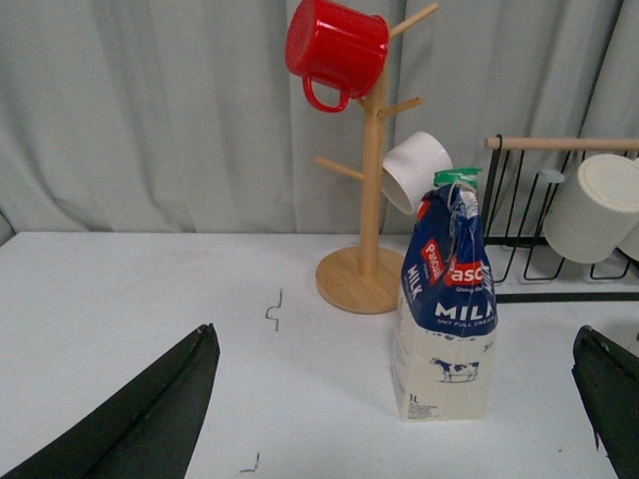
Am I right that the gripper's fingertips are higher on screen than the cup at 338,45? No.
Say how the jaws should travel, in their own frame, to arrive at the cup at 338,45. 1.7 centimeters to the left, then 2.8 centimeters up, then 31.3 centimeters forward.
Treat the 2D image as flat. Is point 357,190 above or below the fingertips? Above.
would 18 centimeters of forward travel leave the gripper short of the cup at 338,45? Yes.
